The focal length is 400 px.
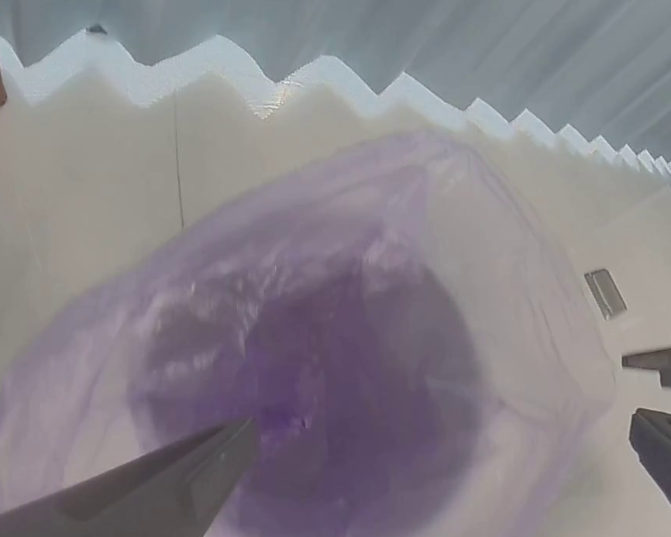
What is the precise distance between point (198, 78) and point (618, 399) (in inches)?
37.54

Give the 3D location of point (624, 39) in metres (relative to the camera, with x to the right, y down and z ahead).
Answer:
(0.642, -0.527, 0.666)

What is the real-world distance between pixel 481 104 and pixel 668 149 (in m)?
1.094

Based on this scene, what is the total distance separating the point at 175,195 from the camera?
1.682 feet

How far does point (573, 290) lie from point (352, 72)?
0.648 m

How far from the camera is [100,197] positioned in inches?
18.57

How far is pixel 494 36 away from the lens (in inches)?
26.19

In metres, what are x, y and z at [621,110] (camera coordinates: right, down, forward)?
(0.853, -0.476, 0.950)

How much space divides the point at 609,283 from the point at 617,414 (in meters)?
0.326

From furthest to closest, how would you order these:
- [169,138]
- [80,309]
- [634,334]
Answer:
[634,334] → [169,138] → [80,309]

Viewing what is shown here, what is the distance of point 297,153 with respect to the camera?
0.626m

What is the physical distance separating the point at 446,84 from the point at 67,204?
733 millimetres

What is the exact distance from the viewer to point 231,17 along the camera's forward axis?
0.564 meters

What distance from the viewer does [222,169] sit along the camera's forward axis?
55.9 cm

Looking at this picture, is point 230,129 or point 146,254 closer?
point 146,254

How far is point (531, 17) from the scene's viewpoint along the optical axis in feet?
2.036

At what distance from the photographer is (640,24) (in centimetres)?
62.2

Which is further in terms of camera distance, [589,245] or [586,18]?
[589,245]

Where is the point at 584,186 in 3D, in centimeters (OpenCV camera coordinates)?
(68.7, -22.3, 95.8)

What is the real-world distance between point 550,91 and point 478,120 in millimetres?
209

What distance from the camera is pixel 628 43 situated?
679 millimetres

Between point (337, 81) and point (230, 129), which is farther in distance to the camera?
point (337, 81)

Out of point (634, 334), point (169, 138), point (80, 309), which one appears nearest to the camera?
point (80, 309)
